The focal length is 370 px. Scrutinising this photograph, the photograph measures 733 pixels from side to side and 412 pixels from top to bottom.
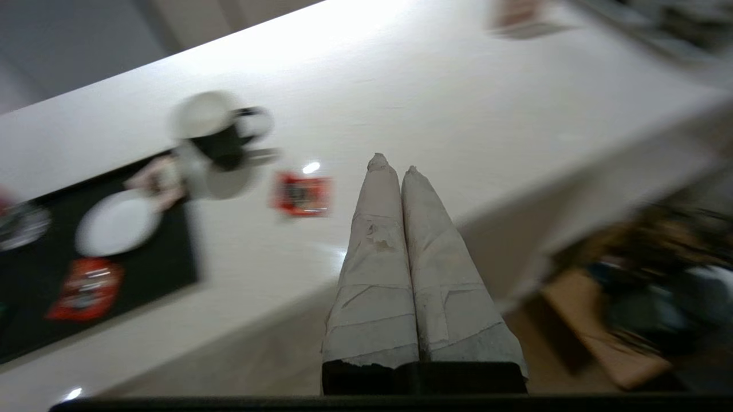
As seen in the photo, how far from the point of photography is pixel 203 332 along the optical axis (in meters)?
0.437

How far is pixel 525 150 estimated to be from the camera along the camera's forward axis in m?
0.534

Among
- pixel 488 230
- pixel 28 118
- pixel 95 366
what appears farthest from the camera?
pixel 28 118

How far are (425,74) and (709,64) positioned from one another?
0.453 meters

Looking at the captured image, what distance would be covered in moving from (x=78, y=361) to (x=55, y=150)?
0.382 meters

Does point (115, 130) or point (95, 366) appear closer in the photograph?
point (95, 366)

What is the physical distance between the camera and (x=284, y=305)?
17.52 inches

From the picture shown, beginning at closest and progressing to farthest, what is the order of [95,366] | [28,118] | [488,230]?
[95,366] → [488,230] → [28,118]

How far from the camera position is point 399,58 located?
664 millimetres

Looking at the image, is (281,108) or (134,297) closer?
(134,297)

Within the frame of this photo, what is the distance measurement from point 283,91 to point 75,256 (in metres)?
0.397

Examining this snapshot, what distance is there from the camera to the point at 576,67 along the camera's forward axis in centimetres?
61.2

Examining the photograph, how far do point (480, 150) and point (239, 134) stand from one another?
34.6 cm

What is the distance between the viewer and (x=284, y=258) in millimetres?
477

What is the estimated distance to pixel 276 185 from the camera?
1.773ft

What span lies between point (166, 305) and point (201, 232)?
0.341 ft

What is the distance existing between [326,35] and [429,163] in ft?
1.210

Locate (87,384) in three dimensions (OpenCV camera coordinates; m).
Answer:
(-0.317, 0.203, 0.418)

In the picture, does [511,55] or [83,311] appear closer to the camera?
[83,311]

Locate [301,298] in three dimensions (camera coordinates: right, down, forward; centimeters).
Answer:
(-7.8, 11.1, 44.8)

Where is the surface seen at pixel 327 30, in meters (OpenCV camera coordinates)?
(-0.077, -0.349, 0.729)

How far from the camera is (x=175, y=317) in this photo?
450 millimetres

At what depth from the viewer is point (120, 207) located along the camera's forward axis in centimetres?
53.1
